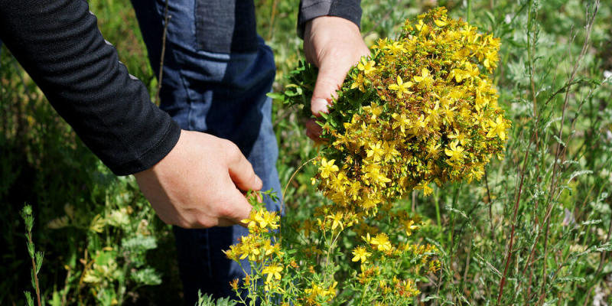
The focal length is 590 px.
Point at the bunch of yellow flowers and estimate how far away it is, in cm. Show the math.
Location: (413, 115)
Edge pixels: (332, 199), (491, 35)
Size in the image = √((491 - 332)² + (199 - 35)²) = 228 px
Real size ≈ 20.0 cm
Distance = focal length · real size / size in the image = 590 · 20.0 / 228 = 51.8 cm
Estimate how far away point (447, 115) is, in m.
0.491
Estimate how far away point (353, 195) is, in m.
0.511
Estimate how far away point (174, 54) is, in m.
0.705
